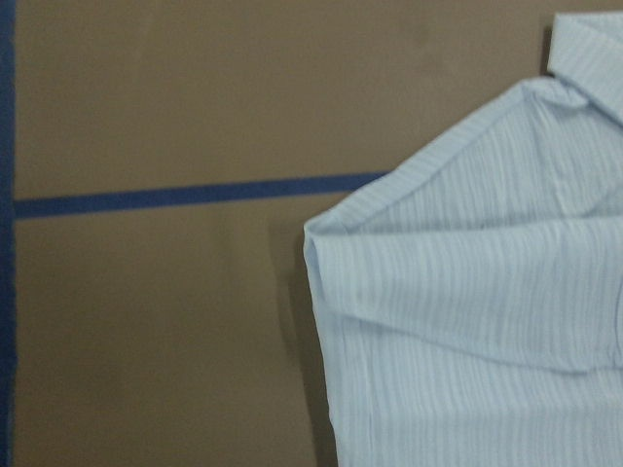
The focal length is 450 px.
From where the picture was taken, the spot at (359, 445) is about 0.210 m away.
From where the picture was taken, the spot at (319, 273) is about 0.216 m away.
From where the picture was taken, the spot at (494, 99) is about 0.256 m away.
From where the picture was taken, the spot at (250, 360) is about 0.216 m away.
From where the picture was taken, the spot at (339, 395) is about 0.212 m away.
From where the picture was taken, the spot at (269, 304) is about 0.222 m away.
